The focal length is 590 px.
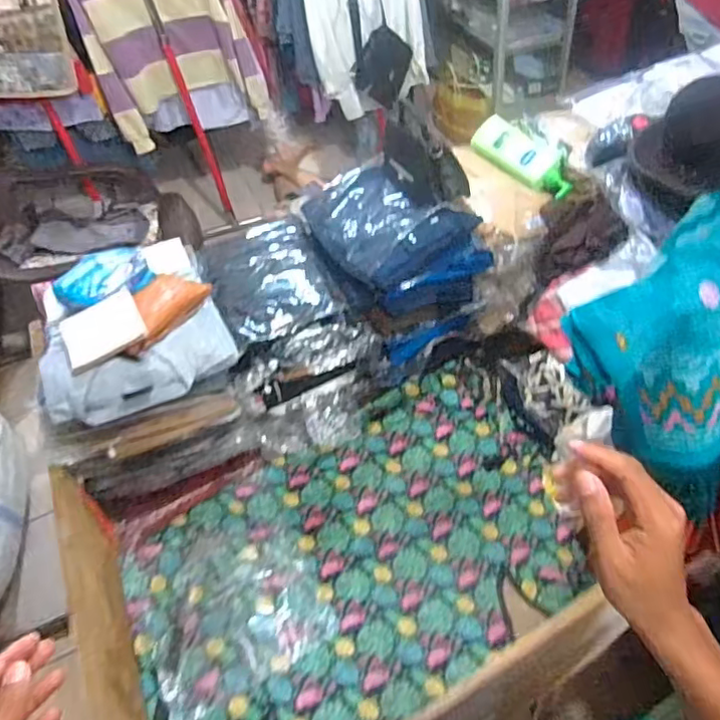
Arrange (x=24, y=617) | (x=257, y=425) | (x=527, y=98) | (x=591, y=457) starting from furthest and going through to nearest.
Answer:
(x=527, y=98), (x=24, y=617), (x=257, y=425), (x=591, y=457)

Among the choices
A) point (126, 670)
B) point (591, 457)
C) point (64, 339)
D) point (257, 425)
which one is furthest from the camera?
point (257, 425)

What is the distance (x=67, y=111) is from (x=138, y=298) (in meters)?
1.382

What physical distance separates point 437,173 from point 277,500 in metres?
0.617

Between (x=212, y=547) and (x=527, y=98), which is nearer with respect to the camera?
(x=212, y=547)

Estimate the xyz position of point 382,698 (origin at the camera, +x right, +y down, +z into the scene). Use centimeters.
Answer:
(4.1, 46.1, 85.5)

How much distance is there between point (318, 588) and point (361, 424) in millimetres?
277

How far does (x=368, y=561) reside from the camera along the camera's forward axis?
97.1 centimetres

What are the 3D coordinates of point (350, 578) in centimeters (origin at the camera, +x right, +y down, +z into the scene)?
(-0.3, 33.6, 96.1)

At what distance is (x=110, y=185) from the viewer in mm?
2305

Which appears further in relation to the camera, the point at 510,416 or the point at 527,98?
the point at 527,98

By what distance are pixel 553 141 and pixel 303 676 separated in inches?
37.94

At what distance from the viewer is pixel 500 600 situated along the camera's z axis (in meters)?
0.902

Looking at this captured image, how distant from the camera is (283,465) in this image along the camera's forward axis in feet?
3.613

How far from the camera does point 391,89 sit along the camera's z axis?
2.219m

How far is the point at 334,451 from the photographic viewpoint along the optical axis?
1.089 meters

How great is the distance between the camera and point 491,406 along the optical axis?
1.072 meters

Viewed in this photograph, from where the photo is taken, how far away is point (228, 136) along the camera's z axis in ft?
8.389

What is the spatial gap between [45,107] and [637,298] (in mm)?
2026

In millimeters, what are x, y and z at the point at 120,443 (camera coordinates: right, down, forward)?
(-350, 120, 967)

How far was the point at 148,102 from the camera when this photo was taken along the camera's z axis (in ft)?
6.716

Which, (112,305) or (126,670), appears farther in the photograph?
(112,305)

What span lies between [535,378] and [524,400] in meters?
0.043
